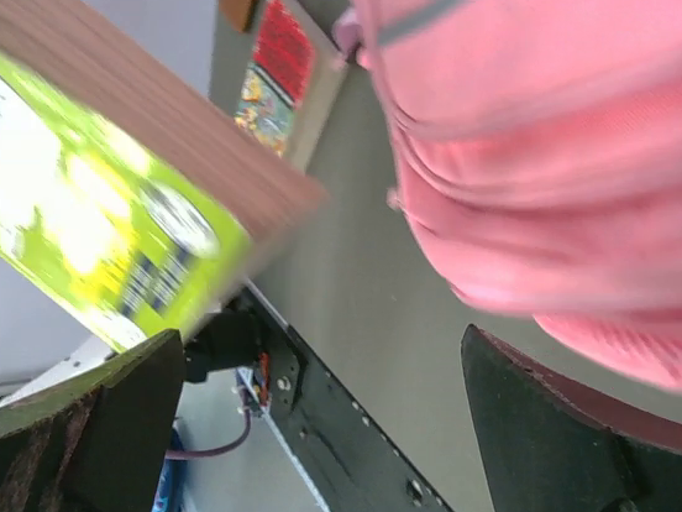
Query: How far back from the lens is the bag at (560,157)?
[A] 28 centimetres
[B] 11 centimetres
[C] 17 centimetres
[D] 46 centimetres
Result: C
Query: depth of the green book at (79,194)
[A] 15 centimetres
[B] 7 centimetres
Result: A
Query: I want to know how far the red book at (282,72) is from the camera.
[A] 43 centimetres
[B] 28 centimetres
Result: A
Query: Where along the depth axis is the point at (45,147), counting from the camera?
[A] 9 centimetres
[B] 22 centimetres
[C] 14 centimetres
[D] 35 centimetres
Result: C
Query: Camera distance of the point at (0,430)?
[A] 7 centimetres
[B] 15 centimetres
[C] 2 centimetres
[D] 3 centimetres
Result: A
